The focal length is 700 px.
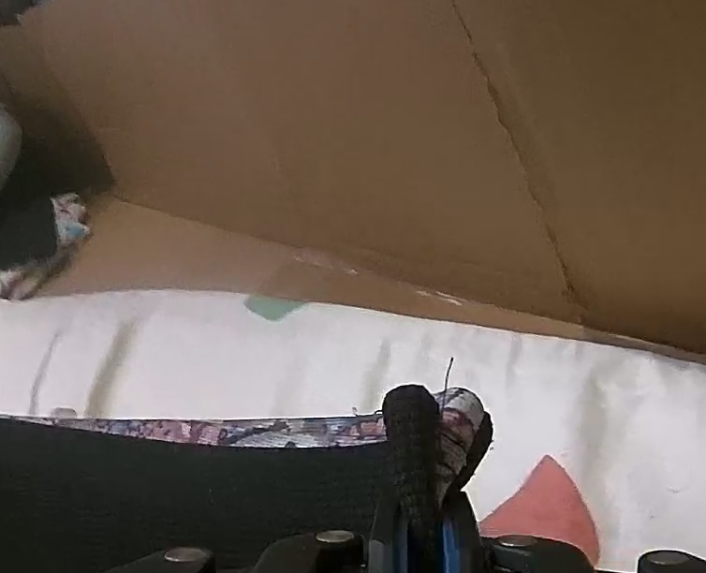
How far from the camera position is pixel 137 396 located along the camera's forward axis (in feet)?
1.266

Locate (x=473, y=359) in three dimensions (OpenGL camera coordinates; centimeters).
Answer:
(5.5, -3.3, -31.6)

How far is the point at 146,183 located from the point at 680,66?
51.1 cm

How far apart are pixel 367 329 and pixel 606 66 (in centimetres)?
19.3

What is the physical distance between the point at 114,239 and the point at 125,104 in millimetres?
135

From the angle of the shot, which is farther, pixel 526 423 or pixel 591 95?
pixel 526 423

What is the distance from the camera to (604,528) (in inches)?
8.88

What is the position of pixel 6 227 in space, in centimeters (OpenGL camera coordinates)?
(-34.5, 6.4, -62.6)

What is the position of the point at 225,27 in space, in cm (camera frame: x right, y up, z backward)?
(-7.6, 15.0, -37.9)

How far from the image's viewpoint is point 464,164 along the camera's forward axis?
0.302 metres

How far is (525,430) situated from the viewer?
0.895ft

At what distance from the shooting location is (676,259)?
25.1 cm

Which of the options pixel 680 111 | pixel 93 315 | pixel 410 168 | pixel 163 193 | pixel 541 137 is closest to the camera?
pixel 680 111

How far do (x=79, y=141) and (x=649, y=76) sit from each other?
0.607 metres

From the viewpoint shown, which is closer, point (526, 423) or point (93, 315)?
point (526, 423)

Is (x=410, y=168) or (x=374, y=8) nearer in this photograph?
(x=374, y=8)

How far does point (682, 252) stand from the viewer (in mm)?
245

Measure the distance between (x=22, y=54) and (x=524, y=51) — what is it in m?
0.560

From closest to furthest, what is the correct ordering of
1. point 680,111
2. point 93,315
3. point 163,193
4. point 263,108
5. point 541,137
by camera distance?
point 680,111 → point 541,137 → point 263,108 → point 93,315 → point 163,193

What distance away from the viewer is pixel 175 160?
53.7 centimetres

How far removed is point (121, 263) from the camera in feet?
1.896

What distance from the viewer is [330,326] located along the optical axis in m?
0.372

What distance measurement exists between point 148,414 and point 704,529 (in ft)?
0.943
